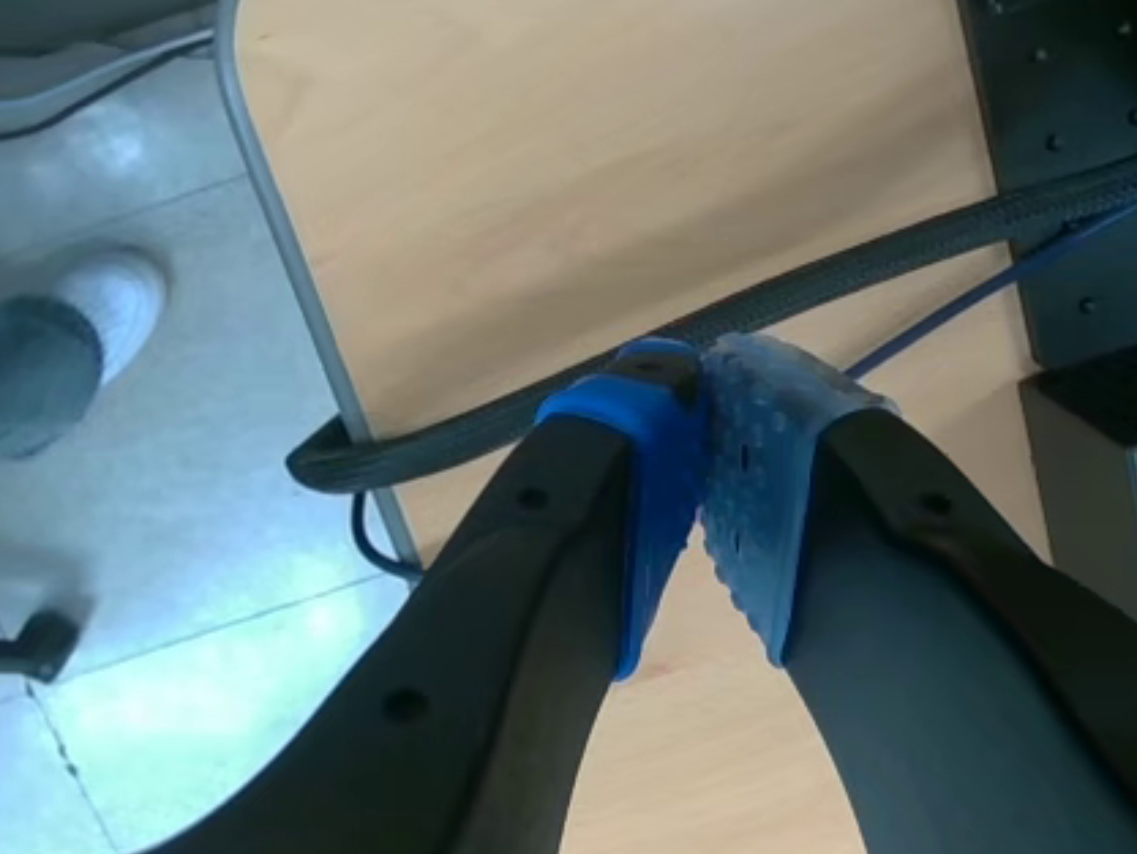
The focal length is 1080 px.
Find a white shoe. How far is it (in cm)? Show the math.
Position in the image: (115, 285)
Opposite edges: (89, 254), (144, 345)
Apparent size = sqrt((144 - 89)^2 + (345 - 254)^2) = 106 px
Real size ≈ 10.2 cm
Distance from the camera = focal length * real size / apparent size = 1080 * 10.2 / 106 = 103.9 cm
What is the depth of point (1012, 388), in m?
0.393
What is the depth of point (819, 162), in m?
0.368
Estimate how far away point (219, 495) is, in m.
1.113
